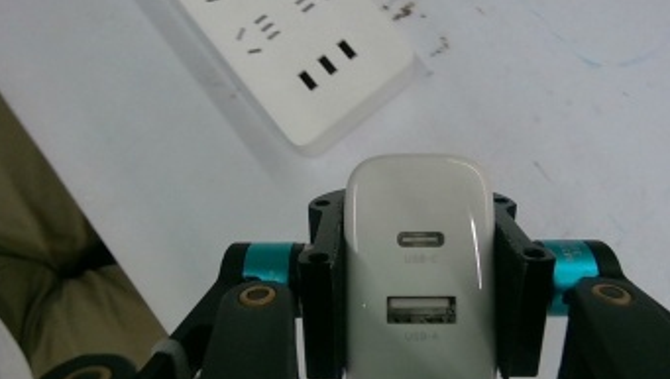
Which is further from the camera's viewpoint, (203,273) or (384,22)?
(203,273)

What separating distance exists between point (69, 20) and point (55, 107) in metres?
0.06

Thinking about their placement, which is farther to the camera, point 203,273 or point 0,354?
point 0,354

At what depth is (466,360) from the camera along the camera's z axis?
3.36 inches

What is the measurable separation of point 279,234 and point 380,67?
0.11 meters

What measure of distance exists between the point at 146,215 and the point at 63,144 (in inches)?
2.93

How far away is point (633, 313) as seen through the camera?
0.203ft

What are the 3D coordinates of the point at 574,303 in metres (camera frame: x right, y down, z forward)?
(0.039, 0.019, 0.067)

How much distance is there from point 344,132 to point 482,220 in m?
0.18

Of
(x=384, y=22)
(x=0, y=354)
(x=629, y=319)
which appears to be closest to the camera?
(x=629, y=319)

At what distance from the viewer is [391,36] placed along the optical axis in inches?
9.35

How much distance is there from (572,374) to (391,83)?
0.645 ft

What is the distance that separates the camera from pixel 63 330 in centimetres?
39.8

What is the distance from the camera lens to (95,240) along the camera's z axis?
45.4cm

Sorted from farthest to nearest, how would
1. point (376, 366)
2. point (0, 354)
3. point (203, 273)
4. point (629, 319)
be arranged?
point (0, 354) → point (203, 273) → point (376, 366) → point (629, 319)

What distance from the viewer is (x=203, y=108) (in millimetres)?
278

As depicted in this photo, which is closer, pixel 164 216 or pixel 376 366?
pixel 376 366

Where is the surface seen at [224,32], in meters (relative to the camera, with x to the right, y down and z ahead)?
(-0.063, -0.090, 0.251)

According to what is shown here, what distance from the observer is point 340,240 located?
0.293ft

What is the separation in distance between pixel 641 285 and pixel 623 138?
86mm

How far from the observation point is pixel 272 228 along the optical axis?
26.1 cm

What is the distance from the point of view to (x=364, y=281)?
88mm

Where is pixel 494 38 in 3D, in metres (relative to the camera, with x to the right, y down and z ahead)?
(0.098, -0.093, 0.259)
